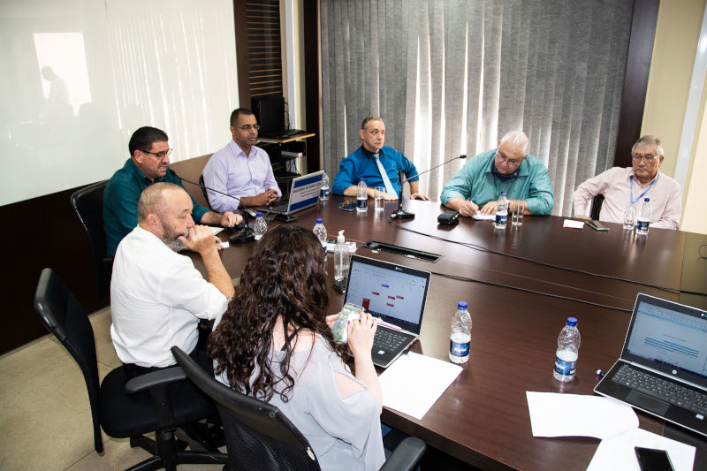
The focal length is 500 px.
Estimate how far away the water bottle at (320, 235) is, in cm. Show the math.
Opposite edges: (315, 220), (327, 254)
Real size ≈ 19.8 cm
Size in pixels = √((327 − 315)² + (254 − 220)²) = 36 px
Depth = focal length × real size ÷ size in pixels = 500 × 19.8 ÷ 36 = 275.0 cm
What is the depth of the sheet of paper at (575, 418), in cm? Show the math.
Opposite edges: (529, 414), (639, 421)
Real size ≈ 31.6 cm
Size in pixels = √((639 − 529)² + (421 − 414)²) = 110 px
Depth = focal length × real size ÷ size in pixels = 500 × 31.6 ÷ 110 = 143.6 cm
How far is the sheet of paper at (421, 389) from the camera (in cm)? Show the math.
Opposite edges: (383, 405), (462, 369)
Real size ≈ 27.6 cm
Size in pixels = √((462 − 383)² + (405 − 369)²) = 87 px
Depth = focal length × real size ÷ size in pixels = 500 × 27.6 ÷ 87 = 158.6 cm
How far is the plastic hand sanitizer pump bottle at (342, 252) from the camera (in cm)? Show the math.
Opposite edges: (340, 230), (340, 280)
Real size ≈ 24.4 cm
Size in pixels = 280 − 230 = 50 px
Depth = focal length × real size ÷ size in pixels = 500 × 24.4 ÷ 50 = 244.0 cm
